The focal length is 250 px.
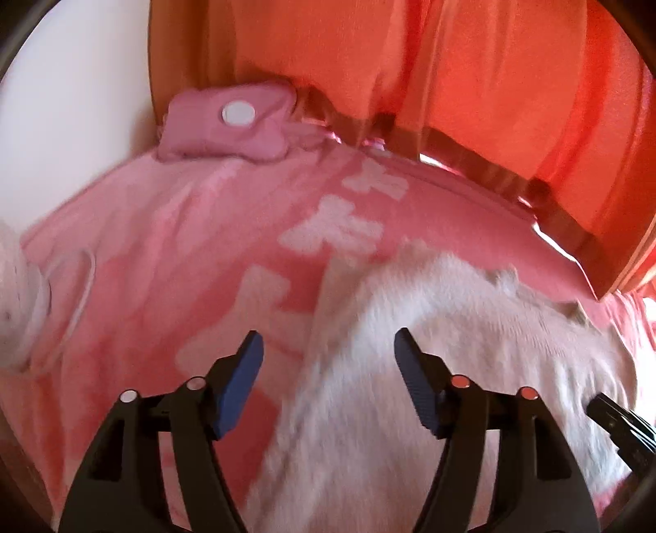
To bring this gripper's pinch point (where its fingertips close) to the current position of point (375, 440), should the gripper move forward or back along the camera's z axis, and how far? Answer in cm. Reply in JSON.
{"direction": "back", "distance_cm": 2.6}

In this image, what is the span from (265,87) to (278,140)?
106mm

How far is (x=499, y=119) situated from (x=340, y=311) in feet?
1.37

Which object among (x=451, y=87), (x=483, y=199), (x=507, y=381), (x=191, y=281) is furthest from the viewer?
(x=483, y=199)

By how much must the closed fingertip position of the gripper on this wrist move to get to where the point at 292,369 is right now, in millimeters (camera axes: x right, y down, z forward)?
(-21, 29, 26)

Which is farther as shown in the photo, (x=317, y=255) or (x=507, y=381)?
(x=317, y=255)

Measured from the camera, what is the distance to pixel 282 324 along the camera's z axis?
0.587ft

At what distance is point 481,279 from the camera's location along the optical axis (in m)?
0.21

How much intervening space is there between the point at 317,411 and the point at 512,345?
0.551ft

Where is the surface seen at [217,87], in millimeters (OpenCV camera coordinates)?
(-183, -315, 317)

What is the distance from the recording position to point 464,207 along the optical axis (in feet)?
1.16

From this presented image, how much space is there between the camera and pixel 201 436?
0.167 feet

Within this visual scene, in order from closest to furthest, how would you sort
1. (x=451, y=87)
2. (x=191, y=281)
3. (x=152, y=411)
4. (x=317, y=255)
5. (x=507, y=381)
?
(x=152, y=411) < (x=507, y=381) < (x=191, y=281) < (x=317, y=255) < (x=451, y=87)

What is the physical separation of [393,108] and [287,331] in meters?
0.40

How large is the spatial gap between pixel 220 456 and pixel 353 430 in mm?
80

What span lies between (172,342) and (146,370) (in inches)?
1.18

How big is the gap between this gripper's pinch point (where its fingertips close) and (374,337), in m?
0.04

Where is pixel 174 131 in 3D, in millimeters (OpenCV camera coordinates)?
(-235, -221, 299)

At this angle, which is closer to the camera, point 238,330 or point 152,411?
point 152,411

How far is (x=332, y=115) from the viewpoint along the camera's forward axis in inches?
14.52

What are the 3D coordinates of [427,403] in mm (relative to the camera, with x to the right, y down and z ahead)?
(35, 45, 72)

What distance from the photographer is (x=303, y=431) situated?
3.93 inches

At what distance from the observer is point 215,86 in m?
0.33

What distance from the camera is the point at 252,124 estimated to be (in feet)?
1.06

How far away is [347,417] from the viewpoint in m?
0.11

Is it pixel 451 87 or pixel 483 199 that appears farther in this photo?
pixel 483 199

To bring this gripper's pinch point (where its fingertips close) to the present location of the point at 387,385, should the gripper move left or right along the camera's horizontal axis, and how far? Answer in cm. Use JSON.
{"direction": "right", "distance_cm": 3.6}
